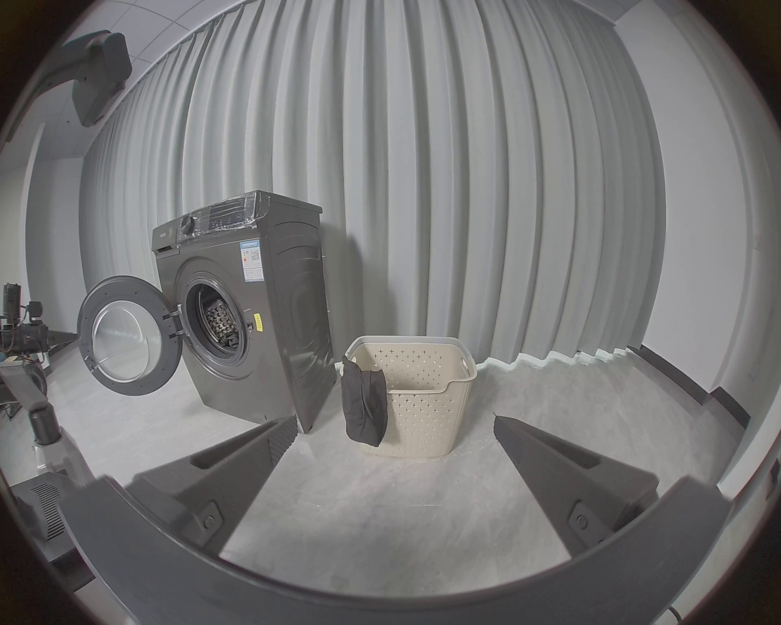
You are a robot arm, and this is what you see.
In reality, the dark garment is 4.5 inches wide.
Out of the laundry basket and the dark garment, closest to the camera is the dark garment.
